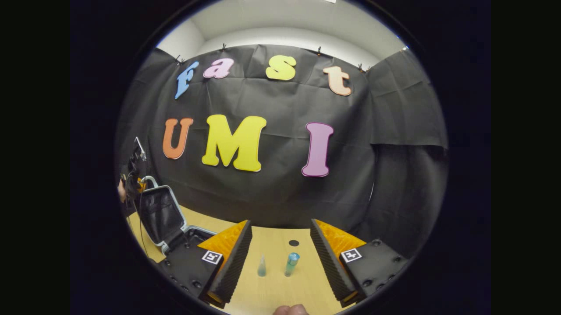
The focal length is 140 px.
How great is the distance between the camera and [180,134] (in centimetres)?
74.9

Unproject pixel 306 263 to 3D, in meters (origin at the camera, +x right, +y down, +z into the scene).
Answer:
(0.128, 0.487, 0.520)

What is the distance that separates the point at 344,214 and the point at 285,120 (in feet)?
2.54

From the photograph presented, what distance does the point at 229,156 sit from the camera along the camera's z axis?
77.5 cm

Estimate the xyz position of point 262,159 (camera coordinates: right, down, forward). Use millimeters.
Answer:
(-87, -70, 785)

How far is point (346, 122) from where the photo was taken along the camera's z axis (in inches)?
30.07

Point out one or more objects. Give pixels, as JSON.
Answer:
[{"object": "clear teal tube", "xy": [261, 266]}, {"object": "blue-capped tube", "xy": [291, 264]}, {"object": "open suitcase", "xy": [160, 214]}]

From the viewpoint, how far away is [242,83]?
2.358 ft

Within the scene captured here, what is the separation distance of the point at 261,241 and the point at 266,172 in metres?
0.43

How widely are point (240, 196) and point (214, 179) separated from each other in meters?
0.19

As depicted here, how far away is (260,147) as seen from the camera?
2.545 feet

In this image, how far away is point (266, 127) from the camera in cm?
76.4

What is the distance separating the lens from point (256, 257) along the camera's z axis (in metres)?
0.54

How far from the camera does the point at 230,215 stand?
0.83 metres

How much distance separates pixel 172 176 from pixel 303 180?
0.88 metres
